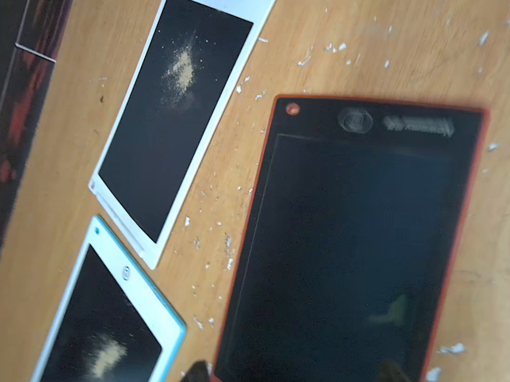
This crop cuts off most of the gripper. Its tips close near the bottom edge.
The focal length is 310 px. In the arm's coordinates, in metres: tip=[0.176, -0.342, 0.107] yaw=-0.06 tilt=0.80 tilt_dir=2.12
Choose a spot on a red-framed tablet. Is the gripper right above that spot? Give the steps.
Red-framed tablet: at (351, 253)
Spot straight below the gripper: (375, 316)
Error right in the picture ≈ -0.013 m
Error up in the picture ≈ 0.034 m
Picture right, in the arm's axes = (cos(yaw), sin(yaw)) = (cos(-0.06), sin(-0.06)) = (0.998, -0.060)
Picture up, in the arm's axes = (-sin(yaw), cos(yaw)) = (0.060, 0.998)
Move = error right * picture right + error up * picture up = -0.013 * (0.998, -0.060) + 0.034 * (0.060, 0.998) = (-0.011, 0.035) m
Target = tip + move = (0.176, -0.342) + (-0.011, 0.035) = (0.165, -0.307) m
Distance to move = sqrt((-0.011)^2 + 0.035^2) = 0.037 m
Lined up (within 0.02 m)? 0.037 >= 0.02, so no
